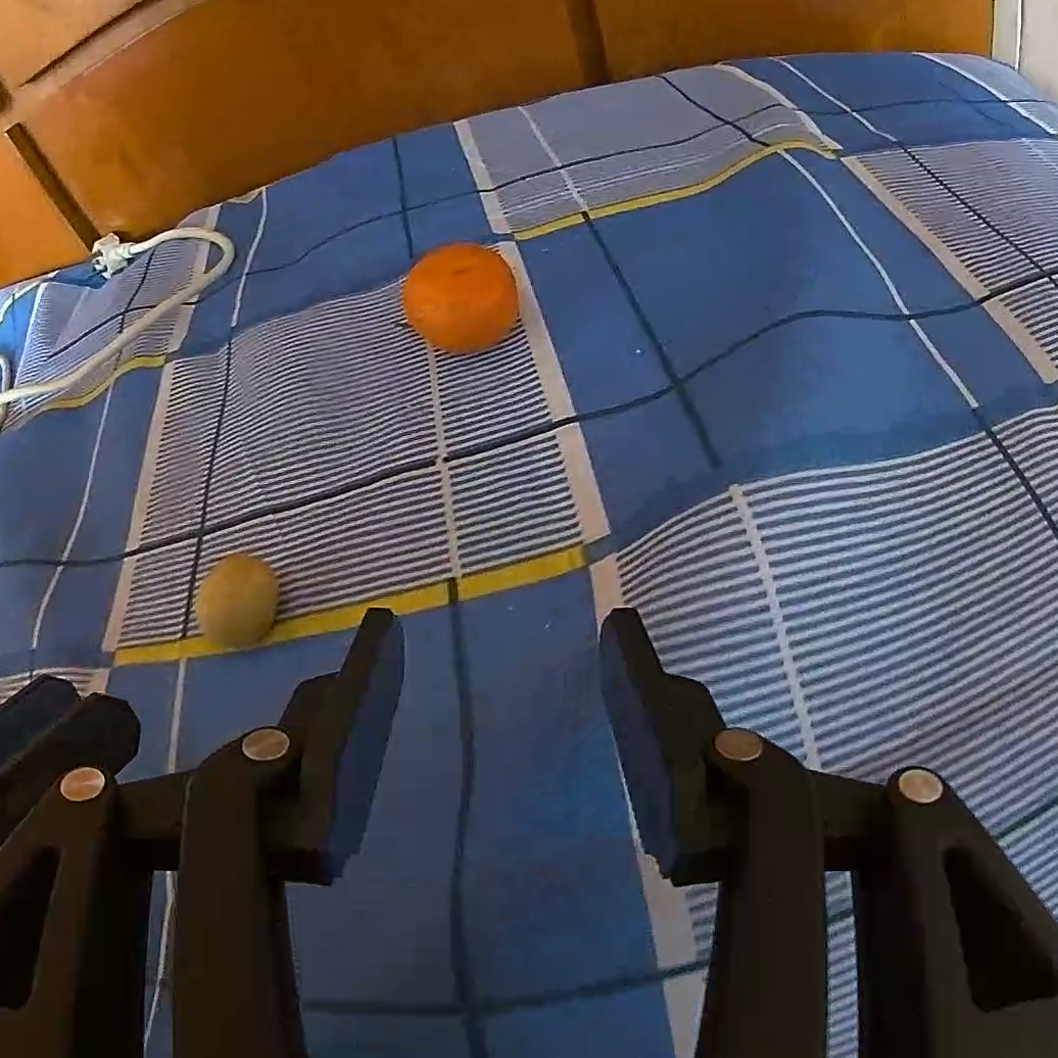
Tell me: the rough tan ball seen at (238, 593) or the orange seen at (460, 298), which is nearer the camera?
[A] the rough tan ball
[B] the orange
[A] the rough tan ball
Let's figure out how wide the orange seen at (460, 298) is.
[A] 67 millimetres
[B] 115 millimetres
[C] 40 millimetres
[C] 40 millimetres
